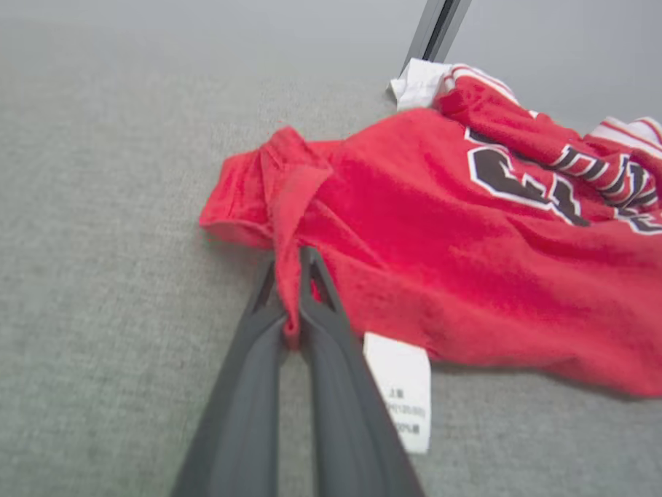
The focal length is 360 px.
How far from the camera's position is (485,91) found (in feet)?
0.747

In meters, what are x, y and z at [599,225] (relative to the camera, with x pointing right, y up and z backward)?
(0.137, 0.012, -0.189)

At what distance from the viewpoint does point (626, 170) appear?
8.58 inches

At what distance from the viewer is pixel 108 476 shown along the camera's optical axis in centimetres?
9.4

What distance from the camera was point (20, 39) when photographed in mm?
263

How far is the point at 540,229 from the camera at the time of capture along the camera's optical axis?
0.175m

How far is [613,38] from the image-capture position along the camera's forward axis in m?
0.627

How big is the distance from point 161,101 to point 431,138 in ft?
0.567

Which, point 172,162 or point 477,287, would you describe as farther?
point 172,162

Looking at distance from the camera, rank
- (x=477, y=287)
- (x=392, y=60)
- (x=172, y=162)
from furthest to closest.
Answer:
(x=392, y=60) > (x=172, y=162) > (x=477, y=287)

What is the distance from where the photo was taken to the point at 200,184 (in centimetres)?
17.4

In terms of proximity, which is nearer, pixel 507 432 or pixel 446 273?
pixel 507 432

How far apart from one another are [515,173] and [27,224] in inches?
9.59

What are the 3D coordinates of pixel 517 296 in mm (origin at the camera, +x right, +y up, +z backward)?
(79, -20, -157)

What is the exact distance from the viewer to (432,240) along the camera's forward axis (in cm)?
16.3

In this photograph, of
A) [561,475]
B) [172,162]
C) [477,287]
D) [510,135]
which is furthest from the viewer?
[510,135]

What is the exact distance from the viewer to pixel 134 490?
0.310 feet

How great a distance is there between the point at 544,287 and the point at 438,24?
628 mm

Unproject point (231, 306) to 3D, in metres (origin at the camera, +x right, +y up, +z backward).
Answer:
(-0.037, -0.022, -0.133)

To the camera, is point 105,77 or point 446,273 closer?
point 446,273

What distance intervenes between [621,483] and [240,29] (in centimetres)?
69.6

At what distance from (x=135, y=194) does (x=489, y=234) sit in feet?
0.533

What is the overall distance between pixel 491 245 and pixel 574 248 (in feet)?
0.152
